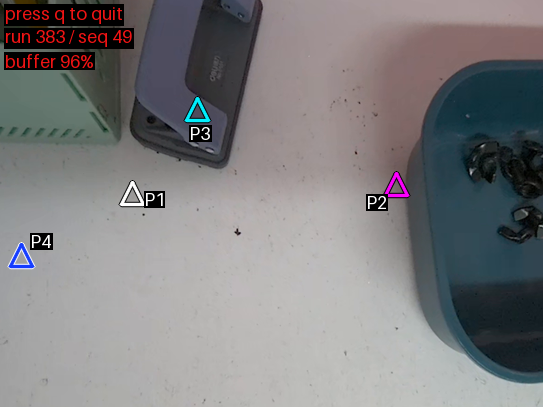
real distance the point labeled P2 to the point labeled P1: 6 inches
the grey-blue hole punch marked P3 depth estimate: 10 inches
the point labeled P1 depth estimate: 11 inches
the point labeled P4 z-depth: 11 inches
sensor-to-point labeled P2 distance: 12 inches
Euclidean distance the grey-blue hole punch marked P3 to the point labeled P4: 5 inches
